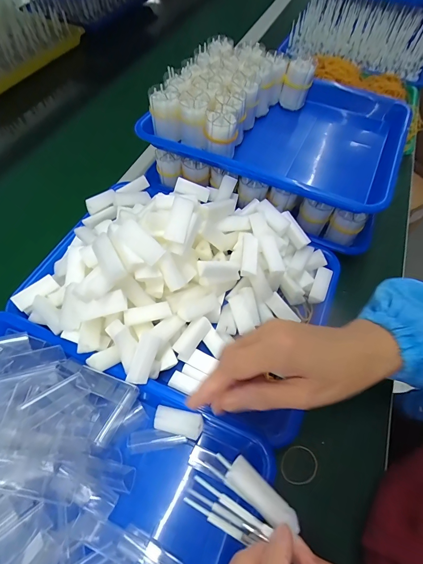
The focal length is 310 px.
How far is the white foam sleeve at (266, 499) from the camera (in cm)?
21.5
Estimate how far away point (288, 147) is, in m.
0.385
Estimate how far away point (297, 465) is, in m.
0.288
